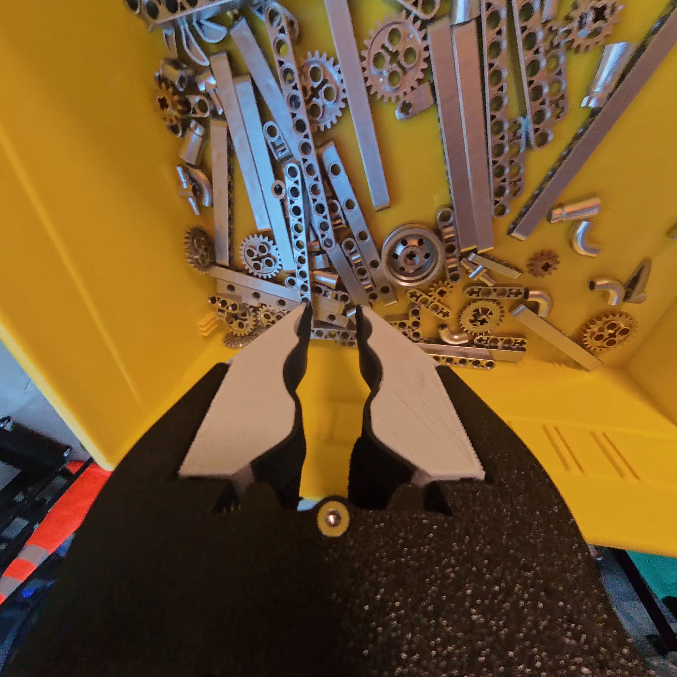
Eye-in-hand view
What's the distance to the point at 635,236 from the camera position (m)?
Estimated at 0.138 metres.
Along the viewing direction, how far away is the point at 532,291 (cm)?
Somewhere near 15.4 centimetres.
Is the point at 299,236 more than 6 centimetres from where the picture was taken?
Yes.
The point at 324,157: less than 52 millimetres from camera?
No.
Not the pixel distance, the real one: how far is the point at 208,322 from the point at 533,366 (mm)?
Close to 207 millimetres.
